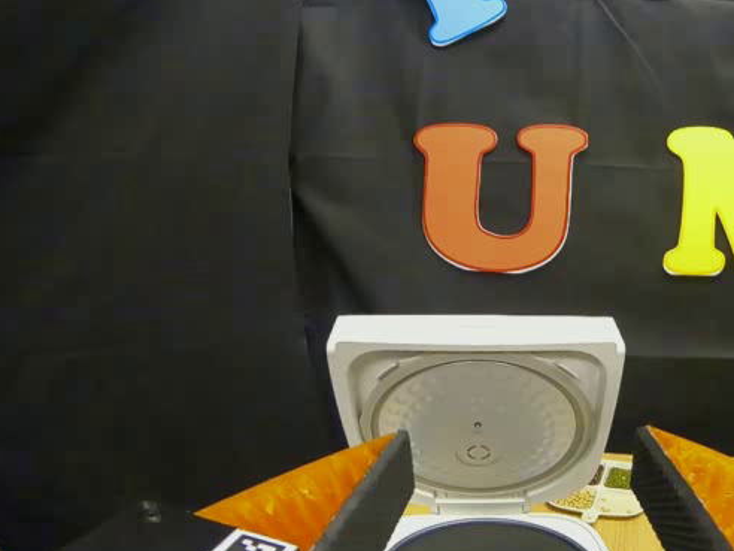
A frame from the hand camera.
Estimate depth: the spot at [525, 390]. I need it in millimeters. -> 337 millimeters from the camera.
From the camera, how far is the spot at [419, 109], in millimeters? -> 820 millimeters.
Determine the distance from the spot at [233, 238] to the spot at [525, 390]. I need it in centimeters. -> Around 61.9 centimeters.
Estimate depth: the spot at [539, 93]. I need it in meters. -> 0.715 meters, roughly.
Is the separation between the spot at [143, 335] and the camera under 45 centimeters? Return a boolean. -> False
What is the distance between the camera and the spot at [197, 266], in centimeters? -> 77.2 centimeters from the camera.
